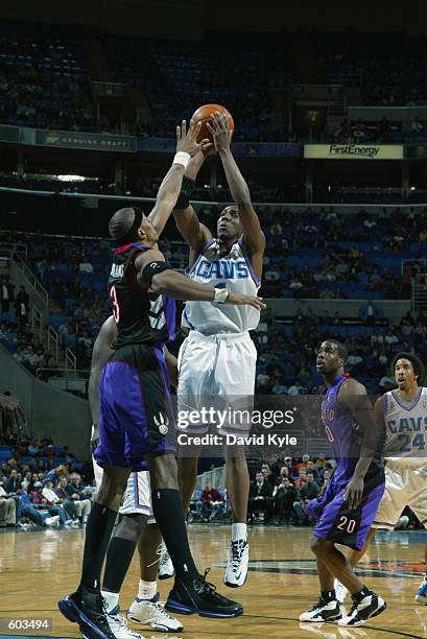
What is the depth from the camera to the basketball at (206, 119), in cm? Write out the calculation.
Opposite edges: (194, 122), (228, 111)
Actual size across the line of sight ≈ 25.0 cm
Size in the image = √((228 - 194)² + (122 - 111)²) = 36 px
Focal length ≈ 910 px
Distance = focal length · actual size / size in the image = 910 · 25.0 / 36 = 631.9 cm
